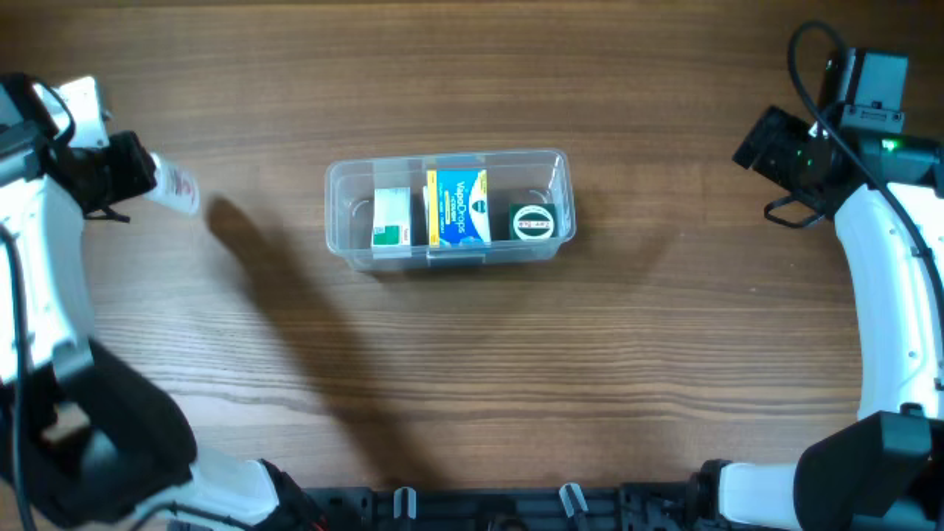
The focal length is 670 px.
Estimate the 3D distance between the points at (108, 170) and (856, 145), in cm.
68.4
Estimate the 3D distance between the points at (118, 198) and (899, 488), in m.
0.741
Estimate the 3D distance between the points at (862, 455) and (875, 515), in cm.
4.7
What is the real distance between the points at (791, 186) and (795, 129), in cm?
5.8
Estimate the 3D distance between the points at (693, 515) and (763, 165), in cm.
37.8
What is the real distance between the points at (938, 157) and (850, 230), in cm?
8.4
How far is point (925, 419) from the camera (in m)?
0.404
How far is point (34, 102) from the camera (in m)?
0.617
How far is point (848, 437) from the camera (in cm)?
43.6
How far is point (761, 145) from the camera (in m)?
0.711
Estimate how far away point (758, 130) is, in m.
0.710
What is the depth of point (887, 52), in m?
0.550
